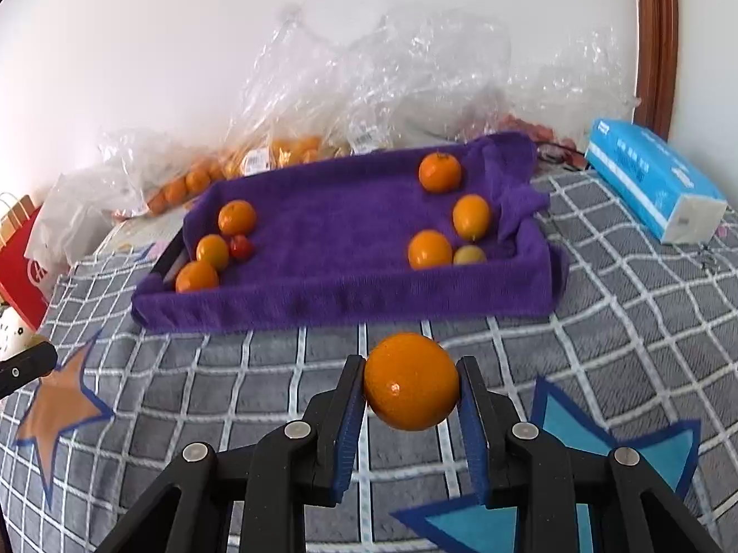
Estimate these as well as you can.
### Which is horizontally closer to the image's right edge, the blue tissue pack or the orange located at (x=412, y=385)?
the blue tissue pack

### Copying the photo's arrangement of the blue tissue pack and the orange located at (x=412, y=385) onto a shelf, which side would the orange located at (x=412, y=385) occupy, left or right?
left

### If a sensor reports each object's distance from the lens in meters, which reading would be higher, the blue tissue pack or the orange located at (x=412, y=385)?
the blue tissue pack

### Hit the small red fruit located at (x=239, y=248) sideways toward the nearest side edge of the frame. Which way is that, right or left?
left

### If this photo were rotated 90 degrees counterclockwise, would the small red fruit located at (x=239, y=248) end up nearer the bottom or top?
bottom

